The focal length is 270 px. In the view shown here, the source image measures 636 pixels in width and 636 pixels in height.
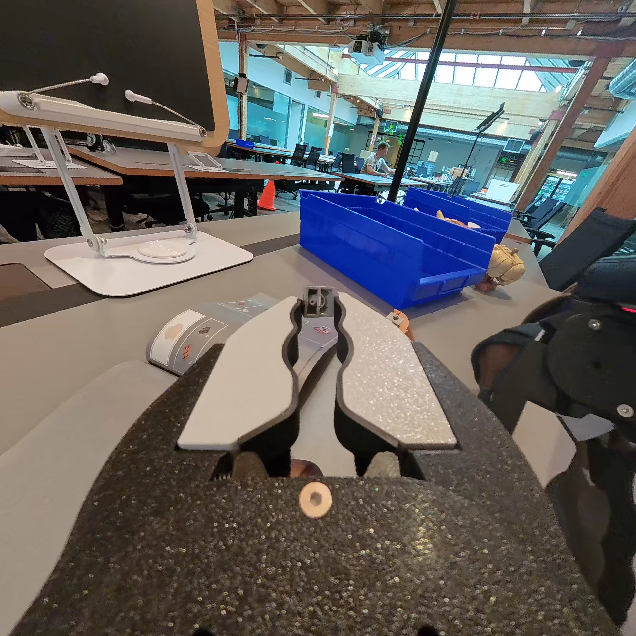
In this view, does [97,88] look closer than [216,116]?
Yes

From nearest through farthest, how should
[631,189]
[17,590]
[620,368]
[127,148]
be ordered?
[17,590]
[620,368]
[631,189]
[127,148]

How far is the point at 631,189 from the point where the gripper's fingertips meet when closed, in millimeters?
1880

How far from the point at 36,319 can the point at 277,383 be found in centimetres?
29.1

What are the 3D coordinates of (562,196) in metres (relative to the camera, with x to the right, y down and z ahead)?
(4.574, -2.267, 4.982)

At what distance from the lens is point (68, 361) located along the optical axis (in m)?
0.209

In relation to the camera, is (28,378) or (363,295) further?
(363,295)

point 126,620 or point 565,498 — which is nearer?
point 126,620

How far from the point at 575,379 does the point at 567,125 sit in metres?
6.451

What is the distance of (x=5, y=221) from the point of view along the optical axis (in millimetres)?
1405

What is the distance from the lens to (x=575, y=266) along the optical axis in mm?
876

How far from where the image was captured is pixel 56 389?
188mm

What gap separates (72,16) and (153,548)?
1.536 feet

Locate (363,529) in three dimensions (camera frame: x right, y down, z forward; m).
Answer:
(0.008, 0.036, 0.046)

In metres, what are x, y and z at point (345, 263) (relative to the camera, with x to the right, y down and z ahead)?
(0.047, -0.091, 0.447)

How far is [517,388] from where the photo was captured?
0.143 meters

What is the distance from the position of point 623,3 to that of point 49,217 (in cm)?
712.6

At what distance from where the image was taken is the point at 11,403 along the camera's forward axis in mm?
174

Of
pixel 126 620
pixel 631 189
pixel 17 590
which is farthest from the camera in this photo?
pixel 631 189

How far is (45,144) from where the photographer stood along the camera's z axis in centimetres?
143.4

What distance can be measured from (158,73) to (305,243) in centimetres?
30.7

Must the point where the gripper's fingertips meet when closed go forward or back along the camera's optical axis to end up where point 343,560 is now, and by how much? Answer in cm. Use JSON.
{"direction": "back", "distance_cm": 10.2}

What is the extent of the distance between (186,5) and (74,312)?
42.9 centimetres

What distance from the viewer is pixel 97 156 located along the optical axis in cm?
138.3

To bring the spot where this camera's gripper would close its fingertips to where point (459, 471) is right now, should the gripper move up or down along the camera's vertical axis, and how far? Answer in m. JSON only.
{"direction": "down", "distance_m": 0.043}

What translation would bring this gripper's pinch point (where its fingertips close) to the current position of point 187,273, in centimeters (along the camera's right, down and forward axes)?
(-17.3, -4.9, 21.0)

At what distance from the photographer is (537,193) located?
16.374 feet
